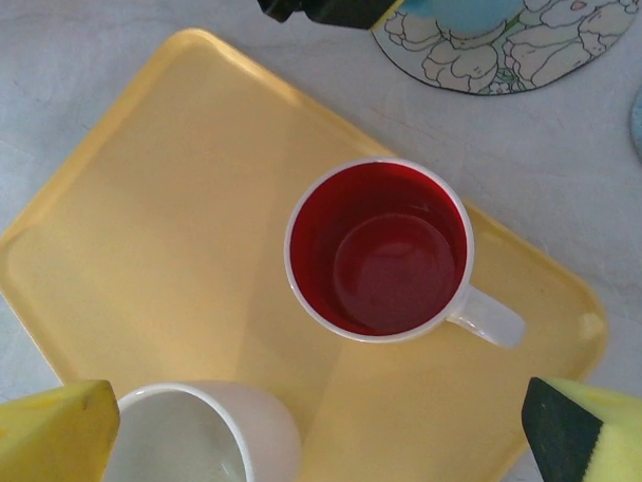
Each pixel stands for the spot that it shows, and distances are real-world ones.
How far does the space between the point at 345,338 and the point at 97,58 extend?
0.345 metres

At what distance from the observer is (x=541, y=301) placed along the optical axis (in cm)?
23.4

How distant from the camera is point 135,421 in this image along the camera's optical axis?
0.190m

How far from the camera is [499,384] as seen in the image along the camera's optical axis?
0.229 meters

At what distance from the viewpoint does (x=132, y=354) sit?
0.961ft

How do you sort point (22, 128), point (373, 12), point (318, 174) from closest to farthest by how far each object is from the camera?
point (373, 12) → point (318, 174) → point (22, 128)

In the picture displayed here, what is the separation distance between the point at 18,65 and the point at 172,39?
19.3 centimetres

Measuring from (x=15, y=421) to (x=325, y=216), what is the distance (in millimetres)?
169

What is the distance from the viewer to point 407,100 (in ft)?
0.951

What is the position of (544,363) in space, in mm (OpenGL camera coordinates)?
(122, -66, -226)

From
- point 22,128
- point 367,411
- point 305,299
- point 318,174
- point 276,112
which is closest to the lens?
point 305,299

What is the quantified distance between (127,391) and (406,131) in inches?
10.45

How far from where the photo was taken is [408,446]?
233mm

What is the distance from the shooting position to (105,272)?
1.041 feet

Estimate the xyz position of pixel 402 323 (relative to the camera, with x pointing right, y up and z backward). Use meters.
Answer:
(0.048, -0.049, -0.243)

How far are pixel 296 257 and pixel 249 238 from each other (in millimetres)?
100

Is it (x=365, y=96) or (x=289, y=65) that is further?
(x=289, y=65)

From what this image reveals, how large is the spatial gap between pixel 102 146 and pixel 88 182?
3.3cm

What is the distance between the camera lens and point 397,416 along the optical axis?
0.238 metres

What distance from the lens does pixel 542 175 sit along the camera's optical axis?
0.831 ft

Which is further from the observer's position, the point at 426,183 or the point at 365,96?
the point at 365,96

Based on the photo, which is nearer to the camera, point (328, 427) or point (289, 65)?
point (328, 427)

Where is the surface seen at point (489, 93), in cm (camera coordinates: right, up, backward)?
(11.0, 9.7, -27.3)
